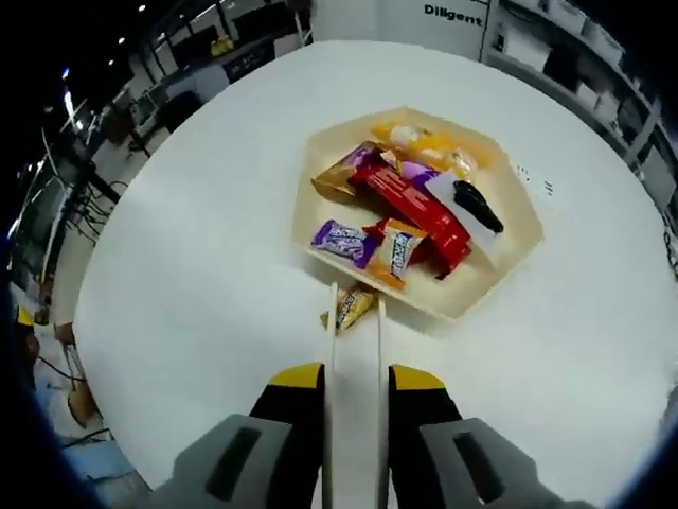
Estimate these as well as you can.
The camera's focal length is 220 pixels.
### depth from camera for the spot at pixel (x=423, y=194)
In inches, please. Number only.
5.8

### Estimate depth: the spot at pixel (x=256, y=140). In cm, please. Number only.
24.6

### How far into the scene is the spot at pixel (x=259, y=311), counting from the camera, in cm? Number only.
16.1

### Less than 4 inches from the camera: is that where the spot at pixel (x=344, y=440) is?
No

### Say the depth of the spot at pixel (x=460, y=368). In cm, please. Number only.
13.5

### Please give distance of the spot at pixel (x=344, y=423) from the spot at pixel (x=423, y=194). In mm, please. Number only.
170

